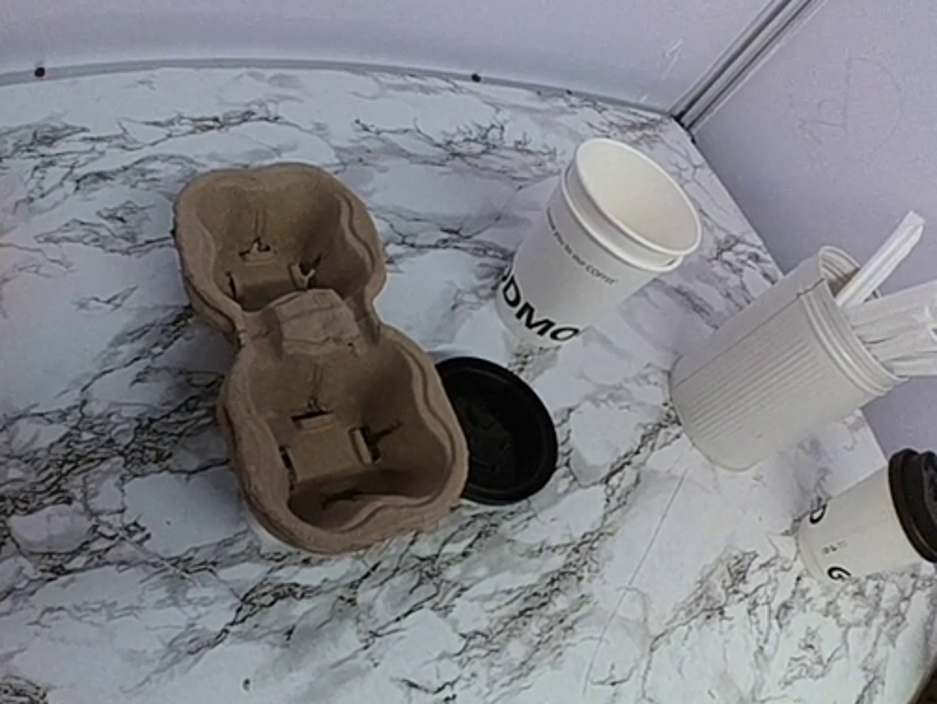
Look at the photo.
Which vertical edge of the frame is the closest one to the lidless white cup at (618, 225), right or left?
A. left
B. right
B. right
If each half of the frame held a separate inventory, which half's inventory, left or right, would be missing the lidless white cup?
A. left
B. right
A. left
